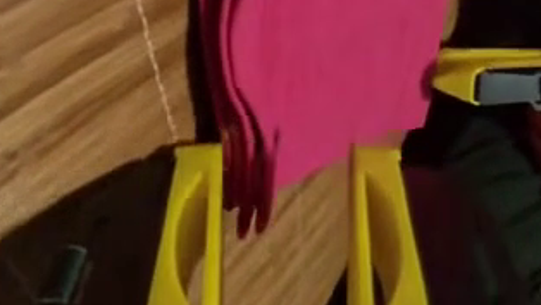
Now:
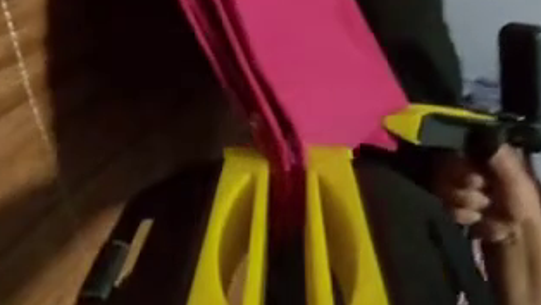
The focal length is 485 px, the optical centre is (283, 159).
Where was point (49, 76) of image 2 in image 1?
[185, 43]
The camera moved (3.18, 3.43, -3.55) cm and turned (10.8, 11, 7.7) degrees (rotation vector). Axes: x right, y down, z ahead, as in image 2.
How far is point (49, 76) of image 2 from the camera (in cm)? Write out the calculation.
Same point in image 1: (185, 43)
Lens distortion: too large to triangulate
Depth by eye ≈ 19.6 cm
